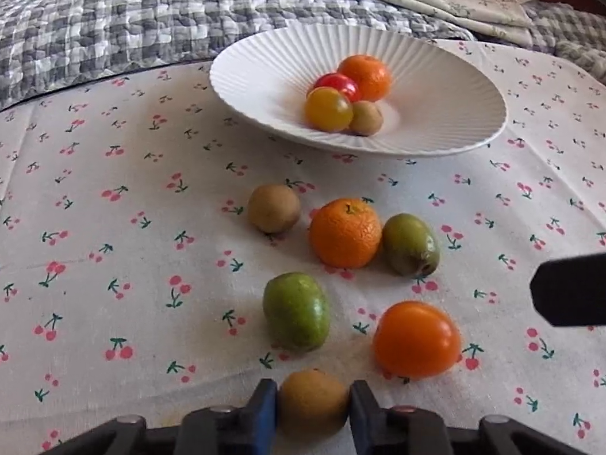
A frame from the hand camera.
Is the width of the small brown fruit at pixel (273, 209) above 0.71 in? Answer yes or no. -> yes
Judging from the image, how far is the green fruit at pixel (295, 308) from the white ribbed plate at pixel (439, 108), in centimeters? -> About 21.8 cm, straight-line.
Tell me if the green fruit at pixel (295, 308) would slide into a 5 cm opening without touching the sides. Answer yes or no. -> yes
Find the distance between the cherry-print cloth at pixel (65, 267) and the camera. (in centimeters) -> Somewhere near 21.0 cm.
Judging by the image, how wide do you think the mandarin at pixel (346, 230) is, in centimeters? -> About 3.6 cm.
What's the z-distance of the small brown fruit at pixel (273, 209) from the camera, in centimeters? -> Roughly 21.9 cm.
